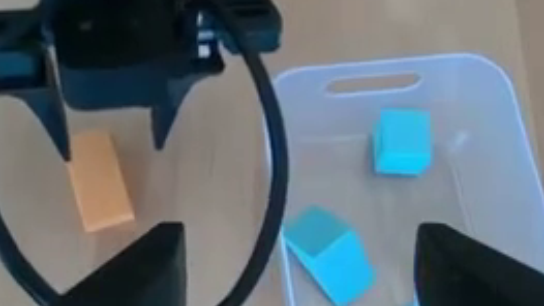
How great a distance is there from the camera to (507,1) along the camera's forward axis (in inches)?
19.80

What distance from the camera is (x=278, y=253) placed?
0.414 metres

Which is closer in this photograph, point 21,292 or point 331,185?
point 21,292

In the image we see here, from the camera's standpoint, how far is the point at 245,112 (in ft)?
1.473

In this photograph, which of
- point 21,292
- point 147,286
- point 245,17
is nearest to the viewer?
point 147,286

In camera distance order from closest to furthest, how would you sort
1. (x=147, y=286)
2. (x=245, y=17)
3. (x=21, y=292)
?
(x=147, y=286)
(x=245, y=17)
(x=21, y=292)

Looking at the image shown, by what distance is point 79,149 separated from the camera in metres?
0.419

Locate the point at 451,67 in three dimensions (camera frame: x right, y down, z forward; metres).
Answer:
(0.105, -0.051, 0.400)

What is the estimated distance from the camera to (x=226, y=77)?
0.458 m

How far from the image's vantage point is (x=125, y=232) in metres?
0.410

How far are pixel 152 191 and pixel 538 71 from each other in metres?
0.283

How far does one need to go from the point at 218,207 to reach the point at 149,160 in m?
0.055

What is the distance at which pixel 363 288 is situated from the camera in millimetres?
404

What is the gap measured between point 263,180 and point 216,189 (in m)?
0.031

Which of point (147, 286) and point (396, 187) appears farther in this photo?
point (396, 187)

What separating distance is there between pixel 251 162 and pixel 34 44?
17.1 cm

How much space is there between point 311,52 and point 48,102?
207mm

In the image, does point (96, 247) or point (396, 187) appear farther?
point (396, 187)

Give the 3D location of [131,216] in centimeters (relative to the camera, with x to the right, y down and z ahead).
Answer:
(-8.8, 3.9, 40.9)

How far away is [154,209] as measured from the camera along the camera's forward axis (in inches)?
16.44

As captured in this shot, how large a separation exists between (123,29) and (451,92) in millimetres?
222

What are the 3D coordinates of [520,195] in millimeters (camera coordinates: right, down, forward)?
(143, 24, 397)

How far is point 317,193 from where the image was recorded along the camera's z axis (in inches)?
17.01
